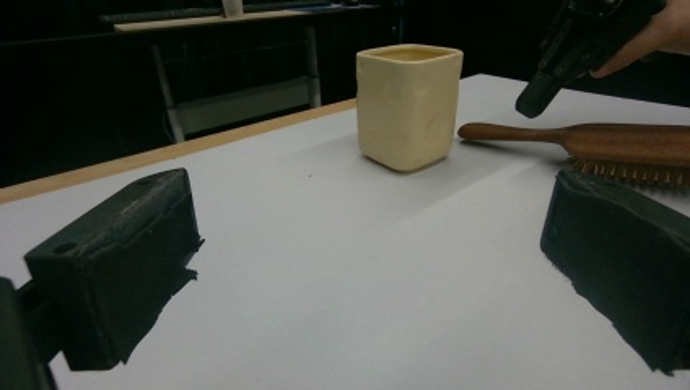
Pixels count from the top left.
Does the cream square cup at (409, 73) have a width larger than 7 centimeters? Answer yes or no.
yes
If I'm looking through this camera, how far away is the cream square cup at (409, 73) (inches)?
Depth: 11.8 inches.
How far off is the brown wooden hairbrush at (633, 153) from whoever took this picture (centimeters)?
30.1 centimeters.
